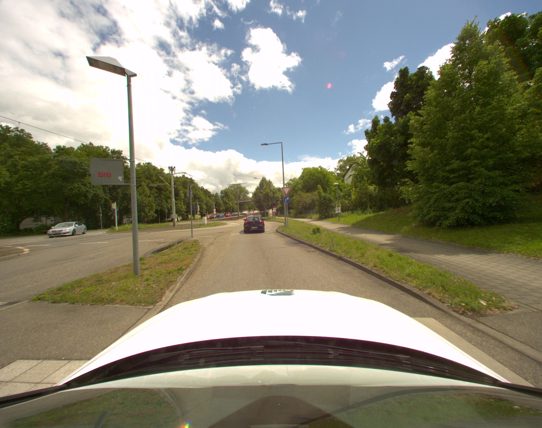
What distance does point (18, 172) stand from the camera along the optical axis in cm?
3056

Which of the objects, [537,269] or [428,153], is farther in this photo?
[428,153]

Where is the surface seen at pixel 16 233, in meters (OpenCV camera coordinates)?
(-38.14, 3.07, 29.98)

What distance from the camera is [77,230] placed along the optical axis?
2103 cm

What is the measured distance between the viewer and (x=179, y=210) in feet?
165

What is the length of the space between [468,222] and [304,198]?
2711 centimetres

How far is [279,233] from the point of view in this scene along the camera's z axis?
15.6m

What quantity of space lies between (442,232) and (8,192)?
51.7m

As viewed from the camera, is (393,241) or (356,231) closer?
(393,241)

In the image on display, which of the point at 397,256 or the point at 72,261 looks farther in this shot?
the point at 72,261

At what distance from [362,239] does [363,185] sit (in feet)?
77.4

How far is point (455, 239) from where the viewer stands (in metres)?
7.58

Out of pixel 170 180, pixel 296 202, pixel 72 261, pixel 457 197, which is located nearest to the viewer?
pixel 72 261

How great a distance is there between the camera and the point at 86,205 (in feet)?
112

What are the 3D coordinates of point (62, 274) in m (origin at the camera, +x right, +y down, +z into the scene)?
(-5.93, 1.71, 5.66)

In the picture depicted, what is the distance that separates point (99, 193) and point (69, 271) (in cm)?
3755

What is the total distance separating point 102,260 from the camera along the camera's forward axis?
751cm

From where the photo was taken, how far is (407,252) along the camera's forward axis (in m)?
6.45

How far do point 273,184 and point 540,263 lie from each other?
36.6 meters

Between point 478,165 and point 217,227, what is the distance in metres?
20.9

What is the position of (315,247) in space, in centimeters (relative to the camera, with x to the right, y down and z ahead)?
(177, 148, 882)

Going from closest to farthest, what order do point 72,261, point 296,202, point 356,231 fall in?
point 72,261 → point 356,231 → point 296,202

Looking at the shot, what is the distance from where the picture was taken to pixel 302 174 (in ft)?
152
